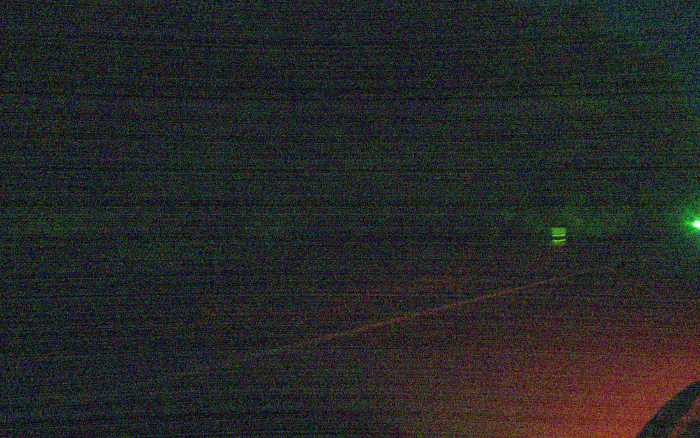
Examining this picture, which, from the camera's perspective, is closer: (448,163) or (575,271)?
(575,271)

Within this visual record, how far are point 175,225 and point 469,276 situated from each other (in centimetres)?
590

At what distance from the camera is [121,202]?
21.7 ft

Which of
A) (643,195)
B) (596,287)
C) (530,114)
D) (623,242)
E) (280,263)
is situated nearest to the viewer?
(280,263)

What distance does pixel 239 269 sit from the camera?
23.1 ft

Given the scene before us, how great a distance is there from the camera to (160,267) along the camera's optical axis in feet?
21.6

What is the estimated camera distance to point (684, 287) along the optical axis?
8486mm

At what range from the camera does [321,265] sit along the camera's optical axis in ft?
24.9

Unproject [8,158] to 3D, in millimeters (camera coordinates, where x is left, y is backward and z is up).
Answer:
(4840, -5639, 817)

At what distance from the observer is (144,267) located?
19.8 ft

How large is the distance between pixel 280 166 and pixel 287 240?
1856 mm

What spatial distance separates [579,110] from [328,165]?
1129cm

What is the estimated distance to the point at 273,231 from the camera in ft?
25.2

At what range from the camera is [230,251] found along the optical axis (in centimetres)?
743

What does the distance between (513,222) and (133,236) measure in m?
13.3

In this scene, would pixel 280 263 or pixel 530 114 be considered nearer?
pixel 280 263

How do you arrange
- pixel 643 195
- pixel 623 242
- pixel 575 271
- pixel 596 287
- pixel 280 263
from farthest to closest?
pixel 643 195
pixel 623 242
pixel 575 271
pixel 596 287
pixel 280 263

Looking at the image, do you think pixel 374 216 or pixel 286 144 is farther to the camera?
pixel 374 216

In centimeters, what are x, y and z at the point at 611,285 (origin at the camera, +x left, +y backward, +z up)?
(-544, -869, -133)

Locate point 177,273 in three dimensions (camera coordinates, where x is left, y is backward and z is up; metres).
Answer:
(3.06, -7.15, -0.93)

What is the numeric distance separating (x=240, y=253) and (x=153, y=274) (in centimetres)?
143

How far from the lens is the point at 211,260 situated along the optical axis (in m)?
7.38

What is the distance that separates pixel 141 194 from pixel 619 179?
2542 centimetres
